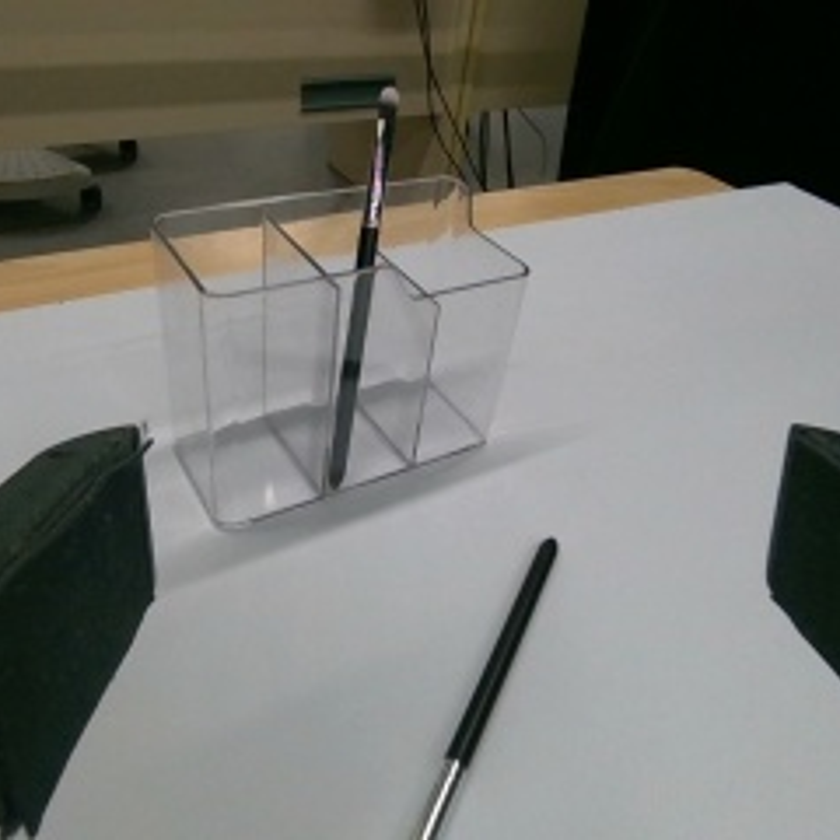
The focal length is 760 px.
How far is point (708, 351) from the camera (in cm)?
42.1
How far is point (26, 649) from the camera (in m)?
0.067
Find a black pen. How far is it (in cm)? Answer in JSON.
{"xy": [477, 715], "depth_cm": 23.0}
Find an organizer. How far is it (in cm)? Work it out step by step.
Location: (253, 264)
Edges: (169, 373), (513, 330)
Size in the image = sqrt((513 - 169)^2 + (373 - 330)^2) = 347 px
Real size ≈ 13.0 cm
Depth = focal length * real size / size in the image = 760 * 13.0 / 347 = 28.5 cm
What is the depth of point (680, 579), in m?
0.287
